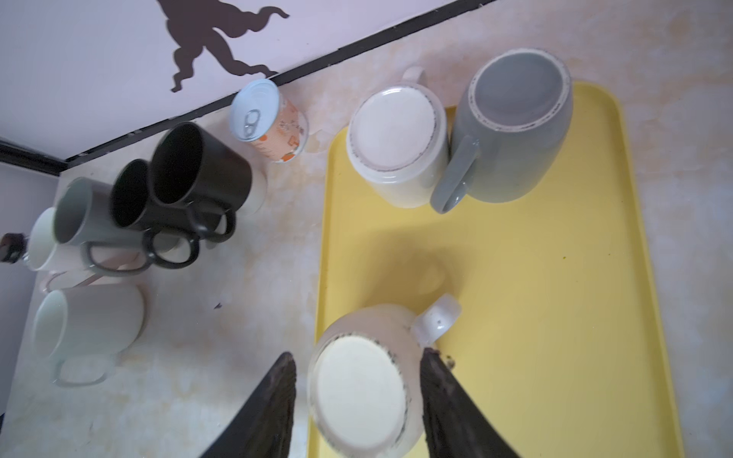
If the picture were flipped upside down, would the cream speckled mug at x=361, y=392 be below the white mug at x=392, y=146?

no

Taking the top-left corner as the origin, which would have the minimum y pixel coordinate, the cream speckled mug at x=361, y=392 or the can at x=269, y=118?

the can

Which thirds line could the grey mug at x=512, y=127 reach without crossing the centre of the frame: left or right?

right

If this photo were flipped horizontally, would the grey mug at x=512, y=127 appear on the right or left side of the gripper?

left

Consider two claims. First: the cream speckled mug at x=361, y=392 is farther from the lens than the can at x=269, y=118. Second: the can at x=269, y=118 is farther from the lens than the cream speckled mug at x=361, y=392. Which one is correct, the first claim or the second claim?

the second claim

